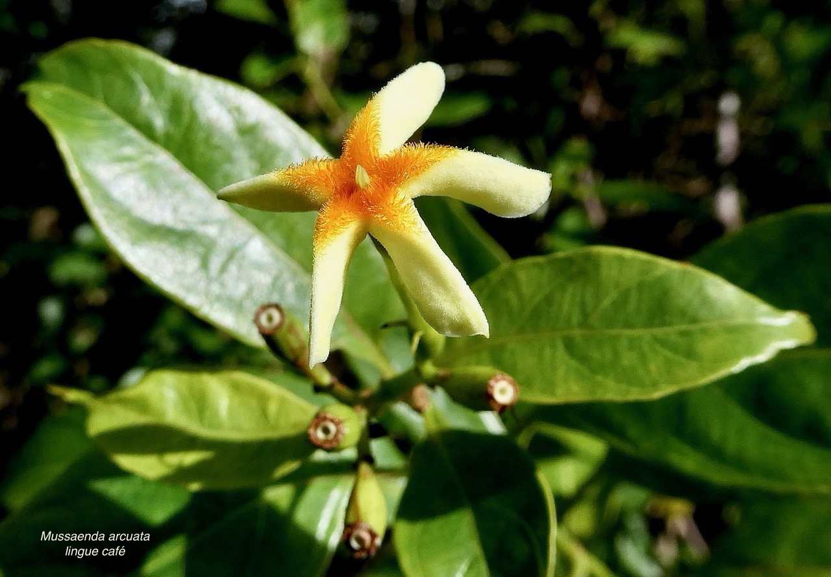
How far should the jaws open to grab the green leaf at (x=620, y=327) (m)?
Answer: 0.022 m
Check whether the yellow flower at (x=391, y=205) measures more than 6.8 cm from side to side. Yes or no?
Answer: No
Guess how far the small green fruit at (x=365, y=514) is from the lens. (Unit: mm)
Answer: 135 mm
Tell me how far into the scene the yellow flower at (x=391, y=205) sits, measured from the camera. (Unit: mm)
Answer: 126 mm
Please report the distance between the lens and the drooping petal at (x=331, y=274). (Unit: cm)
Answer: 12.0 cm
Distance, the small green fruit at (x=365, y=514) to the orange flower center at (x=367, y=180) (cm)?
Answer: 4.8 cm
